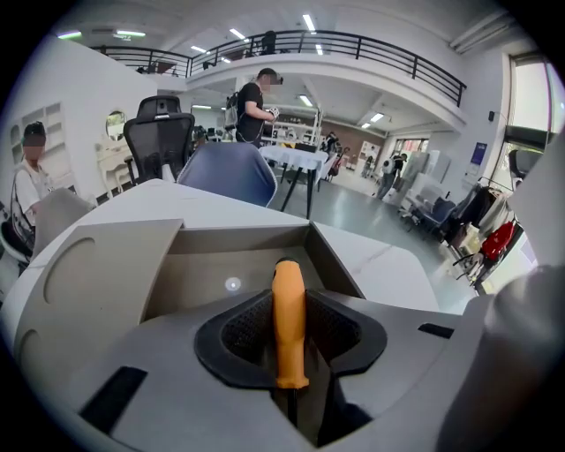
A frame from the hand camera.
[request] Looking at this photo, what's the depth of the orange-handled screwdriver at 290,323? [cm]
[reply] Somewhere near 7.8 cm.
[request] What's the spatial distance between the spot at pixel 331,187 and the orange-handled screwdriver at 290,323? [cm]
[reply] About 340.4 cm.
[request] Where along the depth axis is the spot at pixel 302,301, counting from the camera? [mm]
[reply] The camera is 89 mm from the spot at pixel 302,301.
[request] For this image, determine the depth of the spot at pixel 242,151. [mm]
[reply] 578 mm.
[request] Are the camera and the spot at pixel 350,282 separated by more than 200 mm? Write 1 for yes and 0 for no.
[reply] 0
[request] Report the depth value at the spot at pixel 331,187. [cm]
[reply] Maybe 313.5 cm.
